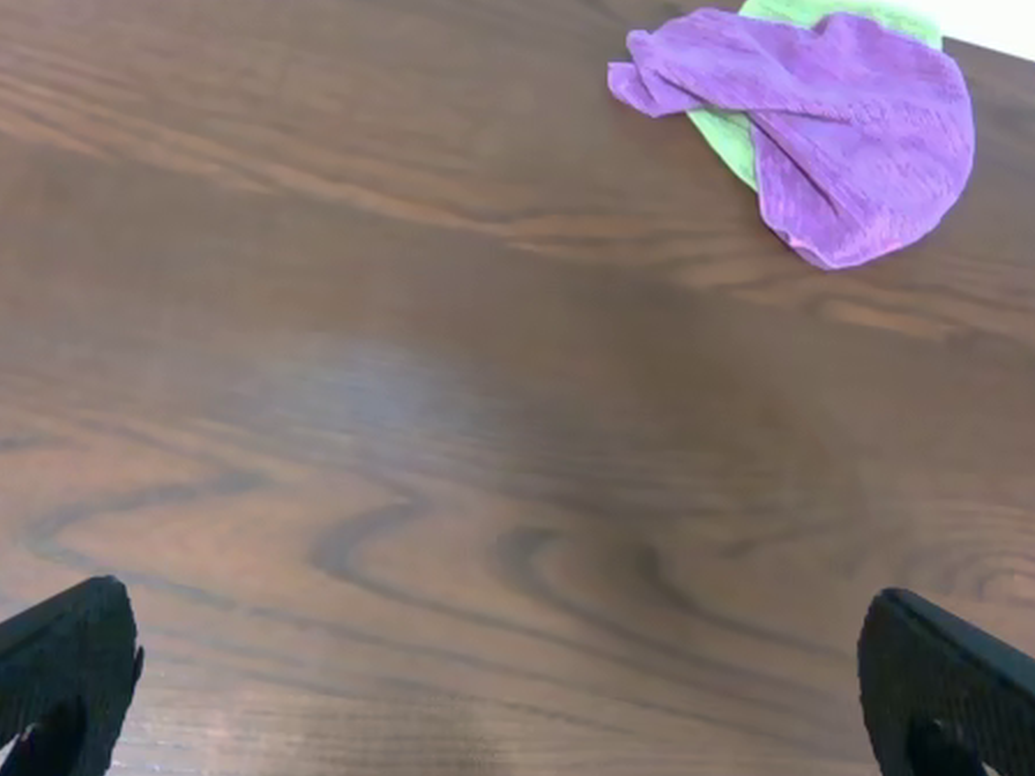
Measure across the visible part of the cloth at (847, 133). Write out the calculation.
True size ≈ 23.7 cm
Edges: (704, 9), (942, 214)
Apparent size = √((942 − 704)² + (214 − 9)²) = 314 px
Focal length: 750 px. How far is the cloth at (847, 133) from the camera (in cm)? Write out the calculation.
Distance = focal length × true size ÷ apparent size = 750 × 23.7 ÷ 314 = 56.6 cm
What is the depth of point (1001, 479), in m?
0.488
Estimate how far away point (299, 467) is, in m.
0.395
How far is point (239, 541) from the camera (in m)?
0.373
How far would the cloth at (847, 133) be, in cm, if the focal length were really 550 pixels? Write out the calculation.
Distance = focal length × true size ÷ apparent size = 550 × 23.7 ÷ 314 = 41.5 cm
